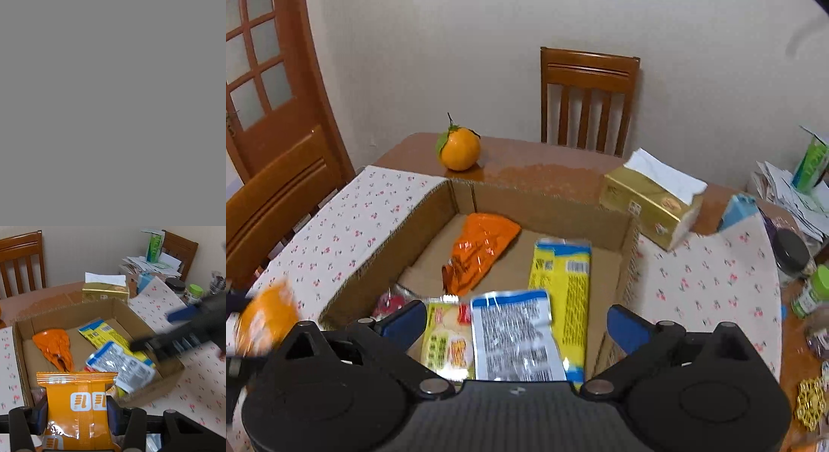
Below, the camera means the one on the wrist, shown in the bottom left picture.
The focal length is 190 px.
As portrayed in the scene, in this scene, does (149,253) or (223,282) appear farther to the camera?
(149,253)

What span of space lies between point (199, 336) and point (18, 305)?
1.748ft

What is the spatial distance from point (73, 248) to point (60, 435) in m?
1.299

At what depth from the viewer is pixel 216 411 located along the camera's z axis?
0.321 m

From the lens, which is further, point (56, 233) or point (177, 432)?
point (56, 233)

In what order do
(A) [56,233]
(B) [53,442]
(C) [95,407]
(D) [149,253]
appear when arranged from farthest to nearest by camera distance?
(D) [149,253] → (A) [56,233] → (C) [95,407] → (B) [53,442]

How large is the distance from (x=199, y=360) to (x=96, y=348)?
258mm

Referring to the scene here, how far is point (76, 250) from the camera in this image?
3.918 feet

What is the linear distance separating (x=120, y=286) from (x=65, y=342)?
0.823 feet

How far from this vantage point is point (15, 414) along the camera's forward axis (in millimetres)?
80

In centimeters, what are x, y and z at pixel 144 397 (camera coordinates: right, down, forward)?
(5.1, 9.0, 27.8)

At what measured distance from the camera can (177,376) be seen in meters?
0.292

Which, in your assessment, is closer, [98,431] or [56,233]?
[98,431]

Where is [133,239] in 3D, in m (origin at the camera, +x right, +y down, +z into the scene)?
(0.203, -0.811, 1.349)

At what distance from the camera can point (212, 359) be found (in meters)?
0.431

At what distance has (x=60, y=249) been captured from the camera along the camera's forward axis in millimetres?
1134

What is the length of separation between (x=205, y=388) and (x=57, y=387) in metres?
0.344

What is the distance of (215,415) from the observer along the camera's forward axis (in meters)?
0.313

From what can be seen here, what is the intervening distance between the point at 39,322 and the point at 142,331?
0.224 m

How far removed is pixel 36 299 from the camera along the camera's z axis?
0.552 metres

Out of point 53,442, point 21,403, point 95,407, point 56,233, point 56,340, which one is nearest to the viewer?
point 53,442

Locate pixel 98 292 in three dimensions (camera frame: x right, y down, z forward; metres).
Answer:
(-0.036, -0.129, 0.505)

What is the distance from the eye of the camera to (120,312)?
448 mm
